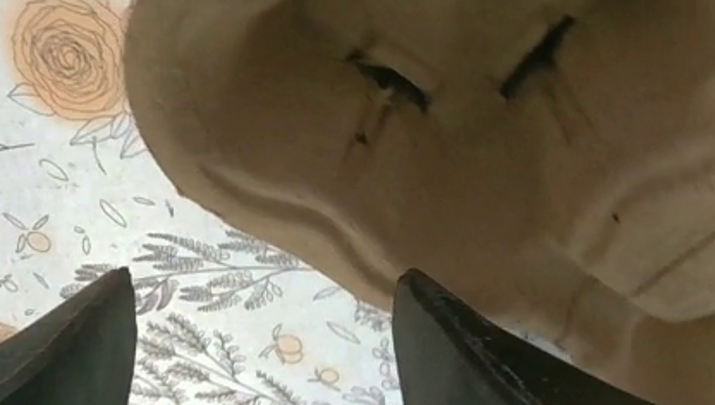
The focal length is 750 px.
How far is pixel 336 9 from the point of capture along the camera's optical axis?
16.5cm

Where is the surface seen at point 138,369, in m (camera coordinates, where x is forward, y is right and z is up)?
(0.292, -0.089, -0.067)

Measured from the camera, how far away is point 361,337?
0.885 feet

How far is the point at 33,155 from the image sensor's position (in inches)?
9.46

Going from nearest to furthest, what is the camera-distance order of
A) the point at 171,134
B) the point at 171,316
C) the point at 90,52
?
1. the point at 171,134
2. the point at 90,52
3. the point at 171,316

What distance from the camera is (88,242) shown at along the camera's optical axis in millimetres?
259

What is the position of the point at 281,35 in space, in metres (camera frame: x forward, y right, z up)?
(0.158, -0.017, 0.036)

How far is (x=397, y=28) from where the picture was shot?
0.17 metres

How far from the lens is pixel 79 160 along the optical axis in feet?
0.79

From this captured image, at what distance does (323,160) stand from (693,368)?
102 millimetres

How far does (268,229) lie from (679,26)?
86 millimetres

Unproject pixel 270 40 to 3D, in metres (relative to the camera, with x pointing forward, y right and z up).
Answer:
(0.156, -0.019, 0.034)

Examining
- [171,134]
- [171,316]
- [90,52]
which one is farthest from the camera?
[171,316]

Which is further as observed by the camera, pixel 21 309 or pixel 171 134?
pixel 21 309

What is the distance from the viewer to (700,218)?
141 millimetres

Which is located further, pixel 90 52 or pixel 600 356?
pixel 90 52

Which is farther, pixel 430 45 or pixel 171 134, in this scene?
pixel 430 45

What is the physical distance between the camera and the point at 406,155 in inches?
6.58

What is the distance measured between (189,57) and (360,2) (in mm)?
44

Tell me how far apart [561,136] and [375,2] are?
49mm

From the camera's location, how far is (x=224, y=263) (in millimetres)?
257

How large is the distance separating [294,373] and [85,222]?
0.10m

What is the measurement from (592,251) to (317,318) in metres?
0.14
